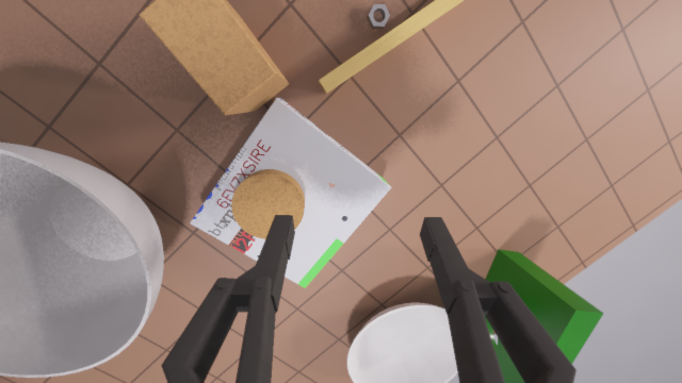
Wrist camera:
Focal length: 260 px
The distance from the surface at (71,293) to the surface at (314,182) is 204 millimetres.
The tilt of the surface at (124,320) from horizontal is 67 degrees.
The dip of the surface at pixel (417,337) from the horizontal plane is 0 degrees.
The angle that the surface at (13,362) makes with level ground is 84 degrees.
